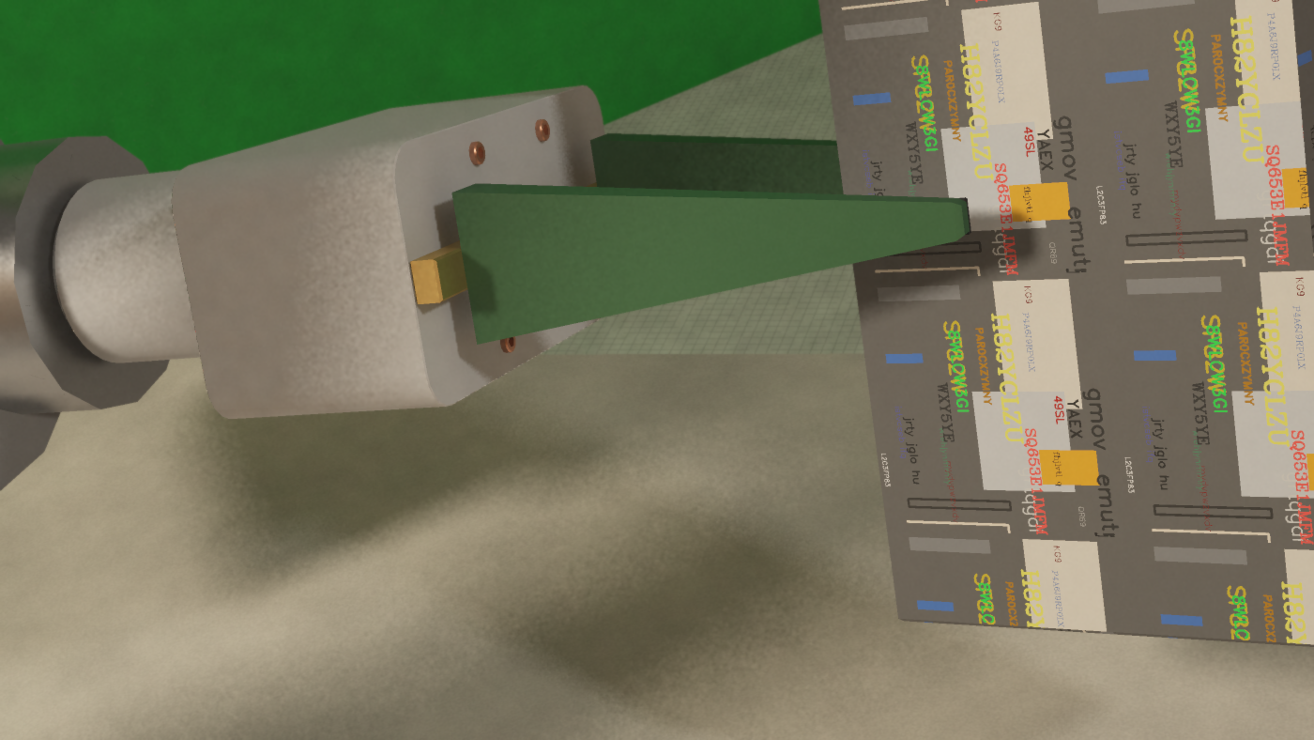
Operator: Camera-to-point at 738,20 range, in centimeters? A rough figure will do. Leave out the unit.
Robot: 290
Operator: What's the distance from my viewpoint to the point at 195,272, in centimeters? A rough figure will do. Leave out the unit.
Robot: 44
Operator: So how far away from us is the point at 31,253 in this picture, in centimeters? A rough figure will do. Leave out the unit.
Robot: 49
